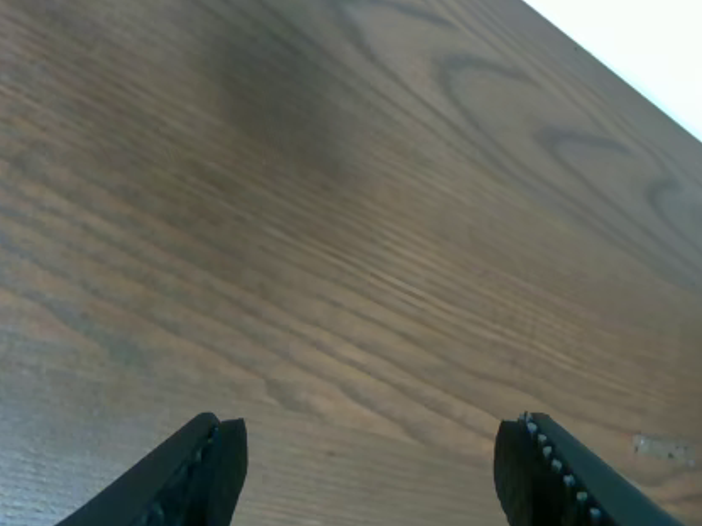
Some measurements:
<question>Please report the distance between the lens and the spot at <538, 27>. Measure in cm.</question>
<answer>43.3 cm</answer>
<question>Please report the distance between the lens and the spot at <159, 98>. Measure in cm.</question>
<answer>28.7 cm</answer>
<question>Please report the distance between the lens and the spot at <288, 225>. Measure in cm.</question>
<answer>31.2 cm</answer>
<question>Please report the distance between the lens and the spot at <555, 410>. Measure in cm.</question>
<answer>39.0 cm</answer>
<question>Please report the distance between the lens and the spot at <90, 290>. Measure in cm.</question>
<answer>26.1 cm</answer>
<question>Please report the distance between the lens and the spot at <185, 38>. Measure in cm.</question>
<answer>29.6 cm</answer>
